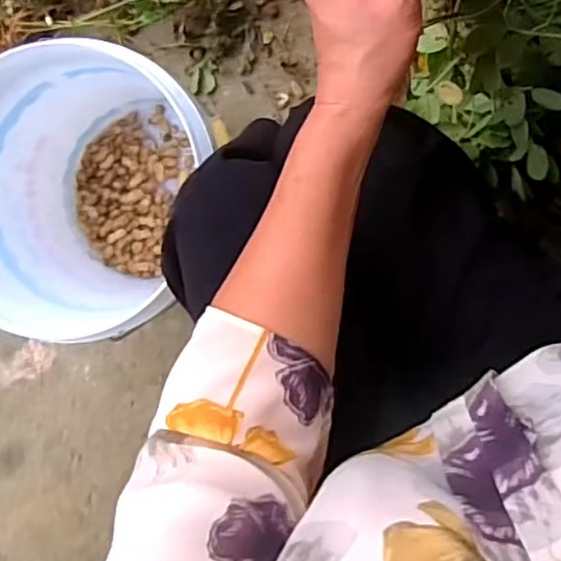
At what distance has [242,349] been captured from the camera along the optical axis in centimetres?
38.1

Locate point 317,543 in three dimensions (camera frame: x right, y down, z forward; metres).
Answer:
(0.017, 0.115, 0.323)

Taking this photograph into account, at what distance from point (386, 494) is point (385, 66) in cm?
22.2

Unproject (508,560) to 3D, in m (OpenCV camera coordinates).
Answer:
(0.096, 0.114, 0.301)

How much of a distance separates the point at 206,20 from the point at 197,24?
2.6 centimetres

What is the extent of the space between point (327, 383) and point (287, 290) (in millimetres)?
68

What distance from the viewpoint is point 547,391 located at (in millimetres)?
395

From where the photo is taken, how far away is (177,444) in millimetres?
376

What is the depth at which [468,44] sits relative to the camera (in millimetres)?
494

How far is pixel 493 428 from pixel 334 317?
0.355 ft

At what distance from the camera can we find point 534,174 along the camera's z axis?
0.684m

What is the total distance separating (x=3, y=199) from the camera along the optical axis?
32.60 inches

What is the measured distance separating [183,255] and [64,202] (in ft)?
1.728

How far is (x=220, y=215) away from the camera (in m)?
0.498

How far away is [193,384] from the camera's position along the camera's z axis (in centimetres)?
39.1

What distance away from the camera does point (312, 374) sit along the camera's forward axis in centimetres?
39.5

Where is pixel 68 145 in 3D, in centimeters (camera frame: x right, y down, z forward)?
(-31.5, -20.4, 96.1)
